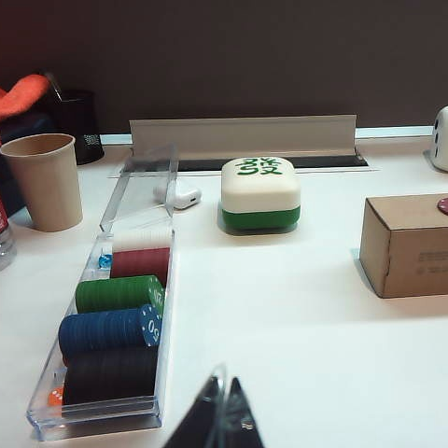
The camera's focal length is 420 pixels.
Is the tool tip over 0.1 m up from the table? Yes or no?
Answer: yes
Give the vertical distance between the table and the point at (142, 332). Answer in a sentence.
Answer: The point at (142, 332) is 0.036 m above the table.
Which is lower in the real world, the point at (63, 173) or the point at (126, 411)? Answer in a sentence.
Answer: The one that's lower is the point at (126, 411).
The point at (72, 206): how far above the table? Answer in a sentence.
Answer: Relative to the table, the height of the point at (72, 206) is 0.024 m.
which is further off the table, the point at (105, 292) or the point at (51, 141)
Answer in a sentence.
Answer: The one that's higher is the point at (51, 141).
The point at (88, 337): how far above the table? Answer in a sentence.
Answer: The point at (88, 337) is 0.037 m above the table.
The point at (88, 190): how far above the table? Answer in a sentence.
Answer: The point at (88, 190) is 0.000 m above the table.
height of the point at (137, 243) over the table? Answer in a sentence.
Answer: Relative to the table, the height of the point at (137, 243) is 0.041 m.
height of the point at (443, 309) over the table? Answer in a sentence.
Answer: The point at (443, 309) is 0.000 m above the table.
